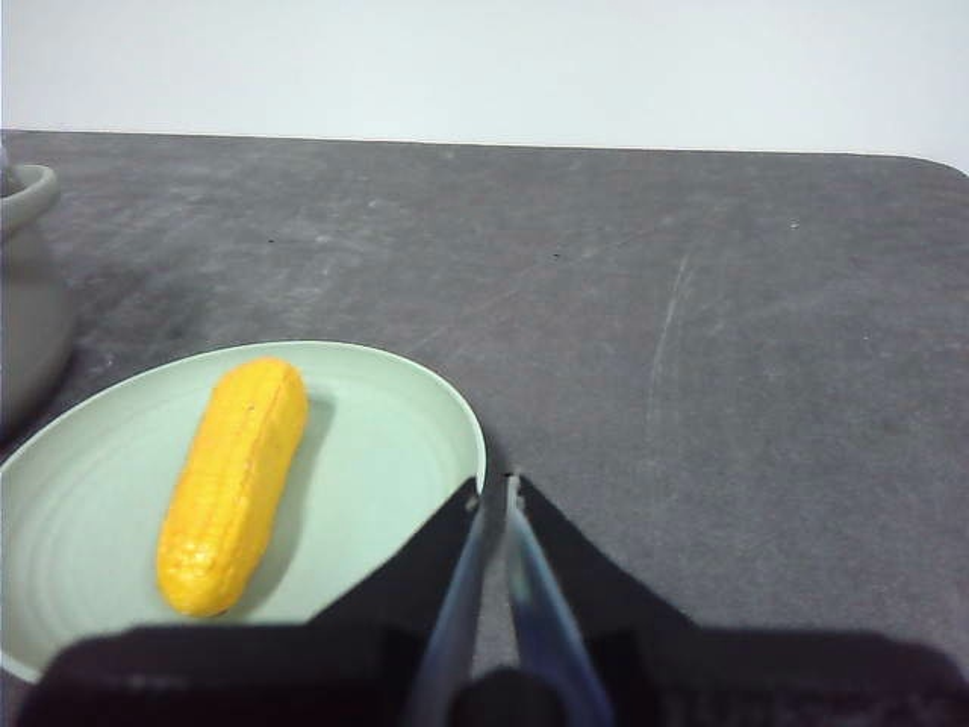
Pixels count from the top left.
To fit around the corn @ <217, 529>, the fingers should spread 4 centimetres.
